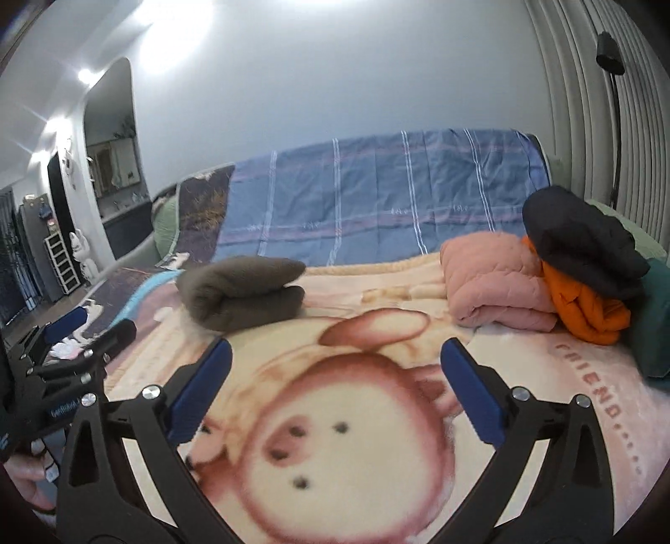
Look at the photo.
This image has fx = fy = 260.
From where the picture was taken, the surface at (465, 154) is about 0.914 meters away.
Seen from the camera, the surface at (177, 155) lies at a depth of 1.363 meters.
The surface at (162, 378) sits 0.366 meters from the camera.
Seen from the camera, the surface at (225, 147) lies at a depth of 1.278 meters.
